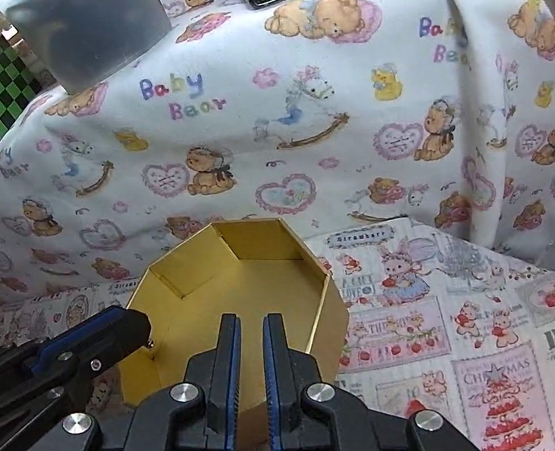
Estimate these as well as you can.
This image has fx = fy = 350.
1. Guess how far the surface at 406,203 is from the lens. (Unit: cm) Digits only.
21.4
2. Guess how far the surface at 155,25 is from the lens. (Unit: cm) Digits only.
16.0
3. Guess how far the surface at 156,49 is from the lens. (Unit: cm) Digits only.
15.3
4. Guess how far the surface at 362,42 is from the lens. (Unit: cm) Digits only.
13.4
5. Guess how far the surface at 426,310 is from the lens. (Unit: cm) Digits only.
17.8
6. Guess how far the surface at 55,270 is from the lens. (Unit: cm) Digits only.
25.5
